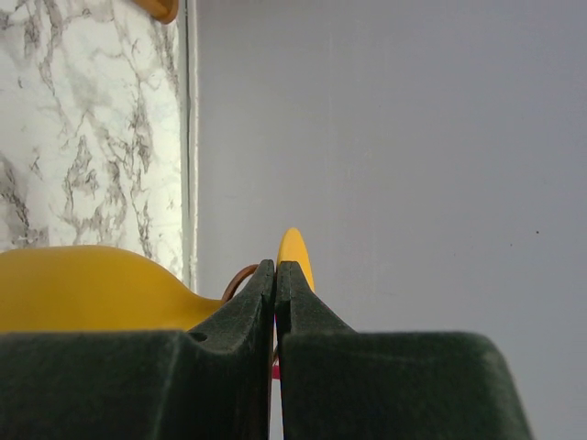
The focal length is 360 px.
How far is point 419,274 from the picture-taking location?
478mm

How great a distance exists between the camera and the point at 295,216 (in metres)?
0.55

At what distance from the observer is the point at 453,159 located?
453 mm

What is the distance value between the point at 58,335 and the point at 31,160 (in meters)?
0.43

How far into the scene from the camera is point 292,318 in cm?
8.6

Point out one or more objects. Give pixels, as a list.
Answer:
- yellow bowl (92, 289)

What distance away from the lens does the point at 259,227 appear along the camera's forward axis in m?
0.58

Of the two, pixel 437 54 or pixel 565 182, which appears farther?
pixel 437 54

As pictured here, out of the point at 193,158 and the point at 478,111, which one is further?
the point at 193,158

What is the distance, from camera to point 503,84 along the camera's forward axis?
42.4 centimetres

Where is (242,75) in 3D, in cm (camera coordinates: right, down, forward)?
(-8.4, -23.3, 57.4)

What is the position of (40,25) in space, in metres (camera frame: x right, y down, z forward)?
(-0.273, -0.211, 0.383)

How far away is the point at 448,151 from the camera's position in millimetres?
455

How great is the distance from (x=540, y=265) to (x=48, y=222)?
1.848 feet

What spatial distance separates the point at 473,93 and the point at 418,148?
9.0 centimetres

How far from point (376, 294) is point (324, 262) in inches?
3.43

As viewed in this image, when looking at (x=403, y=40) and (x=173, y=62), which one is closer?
(x=403, y=40)

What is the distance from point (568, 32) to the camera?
0.40 m
